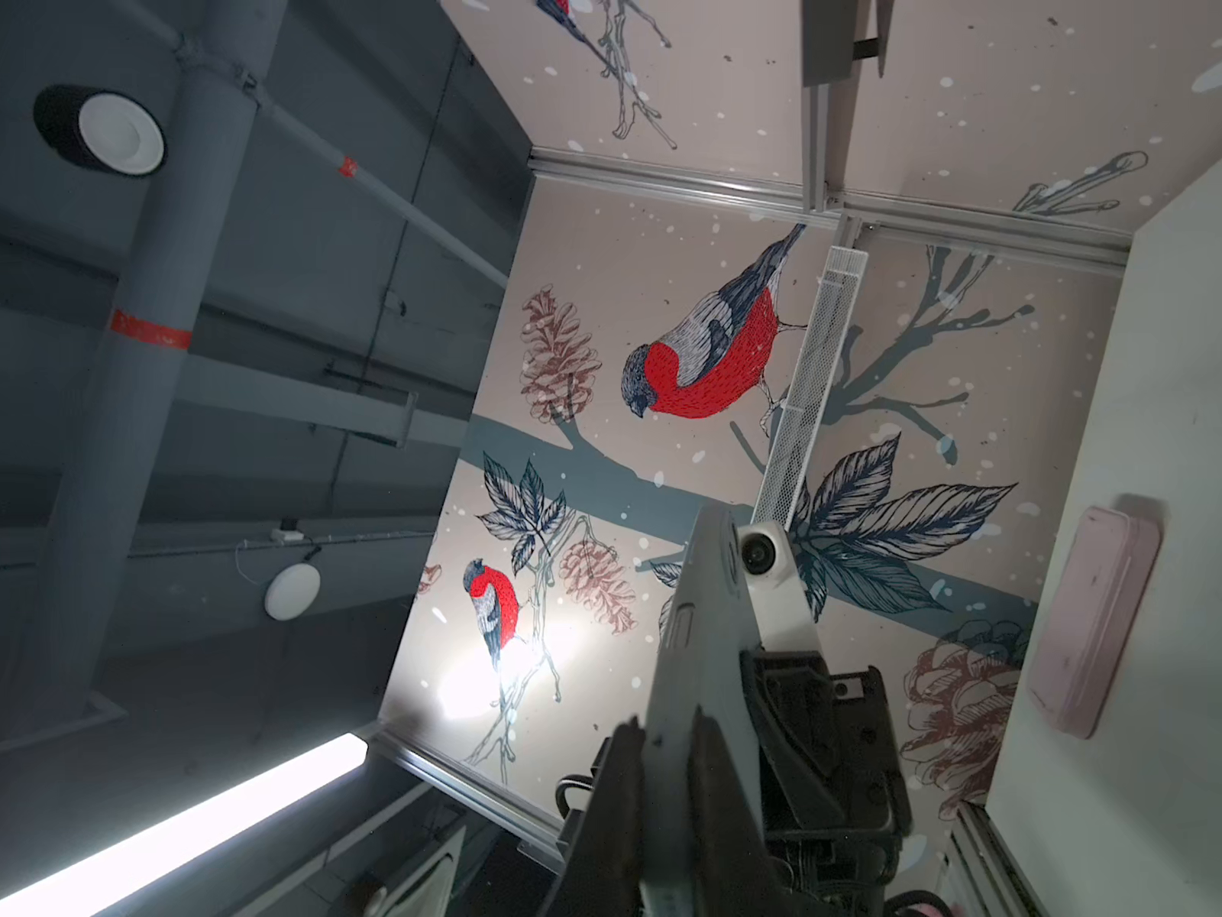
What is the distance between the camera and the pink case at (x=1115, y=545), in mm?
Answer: Looks like 472 millimetres.
